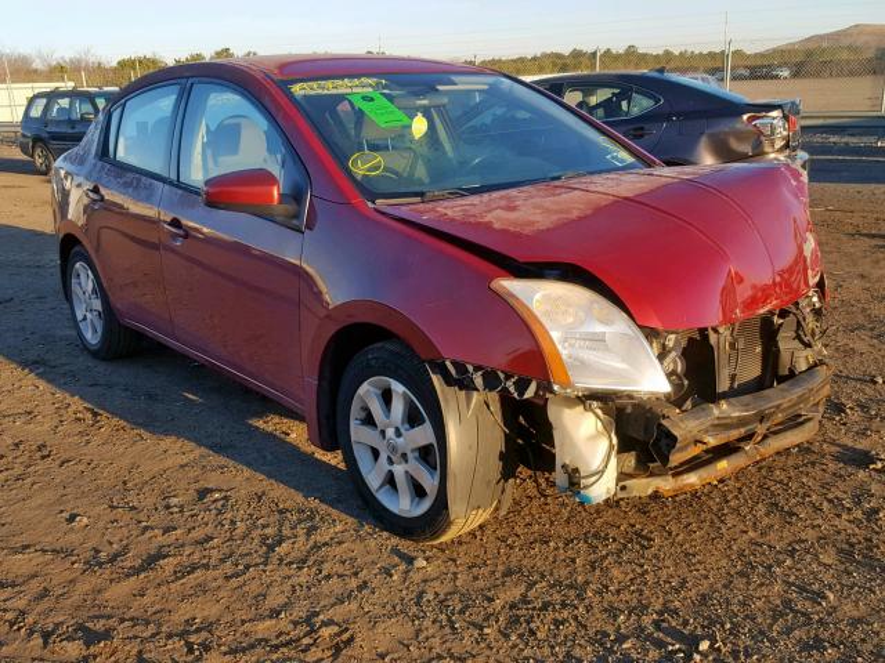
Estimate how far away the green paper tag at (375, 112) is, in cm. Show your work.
Edge pixels: (347, 97), (410, 122)
Physical size ≈ 30.8 cm
Size in pixels = √((410 − 347)² + (122 − 97)²) = 68 px
Focal length ≈ 930 px
Distance from the camera = focal length × physical size ÷ size in pixels = 930 × 30.8 ÷ 68 = 421.2 cm
